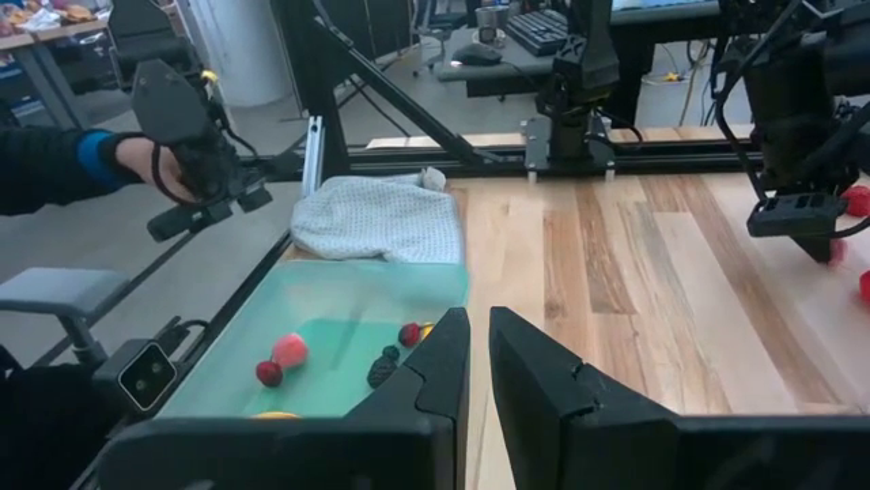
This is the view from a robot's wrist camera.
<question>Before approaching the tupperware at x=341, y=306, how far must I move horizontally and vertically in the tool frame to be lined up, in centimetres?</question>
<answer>Move 11 centimetres left and 16 centimetres down.</answer>
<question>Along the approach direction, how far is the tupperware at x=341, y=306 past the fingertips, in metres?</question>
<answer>That'd be 0.30 metres.</answer>
